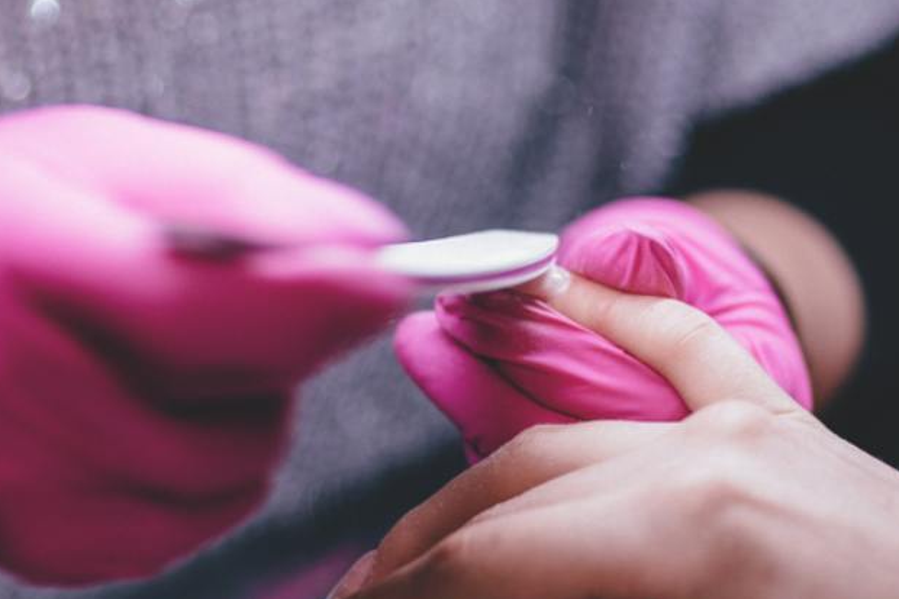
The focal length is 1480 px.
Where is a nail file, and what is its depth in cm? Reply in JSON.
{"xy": [419, 255], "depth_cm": 30.7}
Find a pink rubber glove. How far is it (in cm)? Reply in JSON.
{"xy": [54, 337], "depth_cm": 26.1}
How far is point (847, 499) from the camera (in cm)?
32.6
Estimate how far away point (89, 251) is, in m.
0.255
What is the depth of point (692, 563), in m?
0.313
